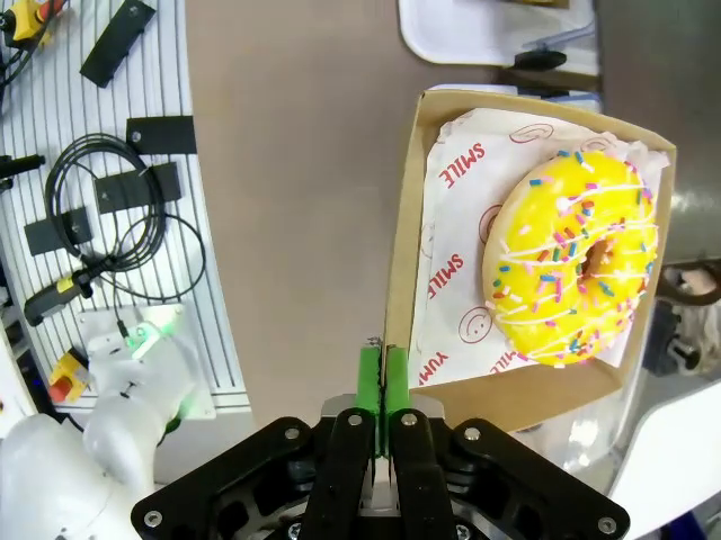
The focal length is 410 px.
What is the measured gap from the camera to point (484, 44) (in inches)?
15.69

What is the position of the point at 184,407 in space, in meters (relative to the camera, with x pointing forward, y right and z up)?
(0.693, -0.331, -0.242)

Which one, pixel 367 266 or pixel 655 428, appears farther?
pixel 655 428

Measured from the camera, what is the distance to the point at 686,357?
116.8 centimetres

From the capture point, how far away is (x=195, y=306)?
0.651 meters

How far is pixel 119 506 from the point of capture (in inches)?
14.27

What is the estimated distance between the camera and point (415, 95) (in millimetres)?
429

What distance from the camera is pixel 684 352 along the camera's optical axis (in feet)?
3.845

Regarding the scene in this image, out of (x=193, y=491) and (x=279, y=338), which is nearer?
(x=193, y=491)

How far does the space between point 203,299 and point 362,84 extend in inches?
16.82

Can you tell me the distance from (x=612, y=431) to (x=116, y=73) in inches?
34.72

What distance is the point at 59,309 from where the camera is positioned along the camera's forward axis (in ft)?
1.959

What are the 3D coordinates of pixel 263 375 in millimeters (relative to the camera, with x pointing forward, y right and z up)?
(533, -133, -131)

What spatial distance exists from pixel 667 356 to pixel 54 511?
171.8cm

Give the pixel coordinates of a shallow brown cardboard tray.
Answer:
(530, 398)

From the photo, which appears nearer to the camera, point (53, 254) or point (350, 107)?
point (350, 107)

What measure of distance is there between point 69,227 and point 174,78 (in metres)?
0.304

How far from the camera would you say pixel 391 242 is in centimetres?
48.5
